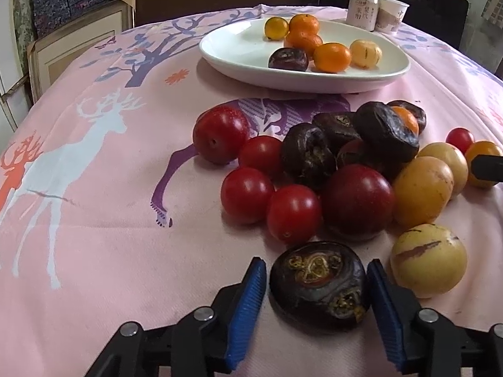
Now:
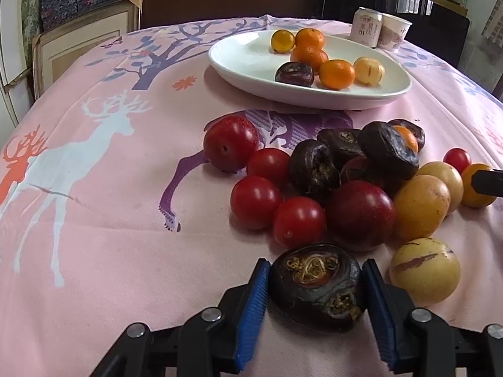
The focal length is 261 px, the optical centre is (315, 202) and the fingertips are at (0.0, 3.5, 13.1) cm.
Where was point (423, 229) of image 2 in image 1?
[425, 214]
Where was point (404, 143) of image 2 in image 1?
[402, 124]
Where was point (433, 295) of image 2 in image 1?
[437, 286]
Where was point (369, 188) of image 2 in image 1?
[365, 172]
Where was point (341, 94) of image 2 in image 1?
[336, 76]
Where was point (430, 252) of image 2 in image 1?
[433, 239]
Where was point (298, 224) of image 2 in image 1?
[293, 216]
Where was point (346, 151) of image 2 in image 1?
[342, 135]
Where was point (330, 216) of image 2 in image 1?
[326, 204]
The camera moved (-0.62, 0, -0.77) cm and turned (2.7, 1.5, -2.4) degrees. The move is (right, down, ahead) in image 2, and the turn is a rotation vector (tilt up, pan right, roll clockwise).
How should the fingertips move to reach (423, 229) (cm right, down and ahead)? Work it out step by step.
Match in image 1: (425, 214)
Lens distortion: small
Without the rotation = (425, 214) rotated by (-2.7, -1.5, 2.4) degrees = (417, 231)
Disparity in x = 417 - 423 = -6 px, too small to triangulate
Depth: about 14.0 cm
Right of the camera: about 6.2 cm
Down from the camera: about 1.6 cm
Offset = (right, down, depth) - fingertips = (6.2, 1.6, 14.0) - (0.0, 3.5, 13.1) = (6.2, -1.9, 0.9) cm
Would closing now pinch that exact spot? no
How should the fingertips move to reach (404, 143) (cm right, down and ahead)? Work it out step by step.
Match in image 1: (402, 124)
Lens distortion: small
Without the rotation = (402, 124) rotated by (-2.7, -1.5, 2.4) degrees = (396, 141)
Disparity in x = 396 - 404 = -8 px, too small to triangulate
Depth: about 15.1 cm
Right of the camera: about 5.5 cm
Down from the camera: about -3.6 cm
Offset = (right, down, depth) - fingertips = (5.5, -3.6, 15.1) - (0.0, 3.5, 13.1) = (5.5, -7.1, 2.0) cm
Would closing now pinch that exact spot? no
